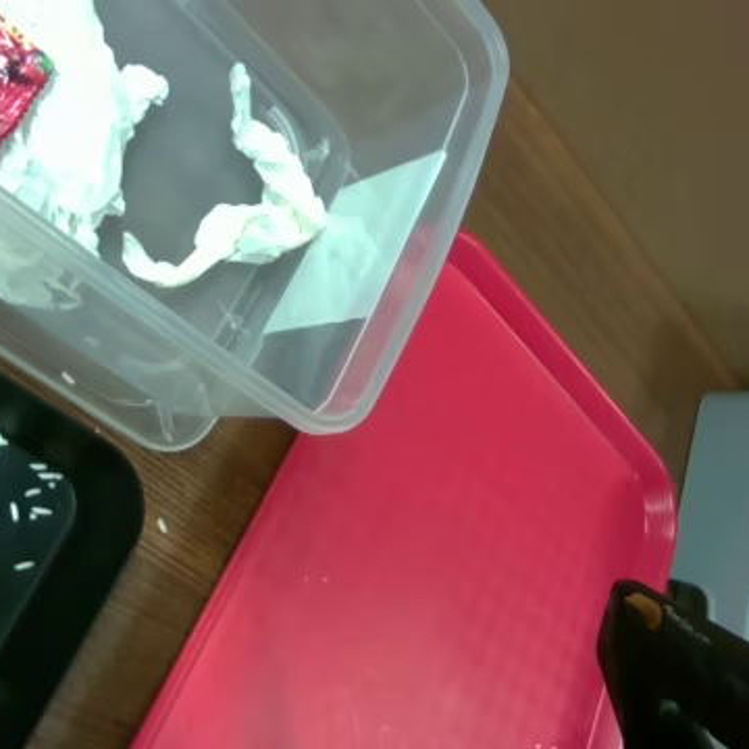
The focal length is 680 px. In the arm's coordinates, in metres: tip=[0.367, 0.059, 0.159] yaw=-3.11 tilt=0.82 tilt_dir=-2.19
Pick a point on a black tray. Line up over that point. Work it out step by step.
Black tray: pixel (63, 566)
Going straight down, the gripper lands at: (8, 539)
Gap right in the picture ≈ 0.019 m
Gap up in the picture ≈ -0.010 m
Picture right, in the arm's axes = (cos(yaw), sin(yaw)) = (cos(-3.11), sin(-3.11)) = (-1.000, -0.032)
Picture up, in the arm's axes = (-sin(yaw), cos(yaw)) = (0.032, -1.000)
Move = gap right × picture right + gap up × picture up = 0.019 × (-1.000, -0.032) + (-0.010) × (0.032, -1.000) = (-0.019, 0.009) m
New position = tip + move = (0.367, 0.059) + (-0.019, 0.009) = (0.348, 0.068) m
Length of the move = √((-0.019)² + 0.009²) = 0.021 m
Lined up to begin with (within 0.02 m)? 0.021 ≥ 0.02, so no
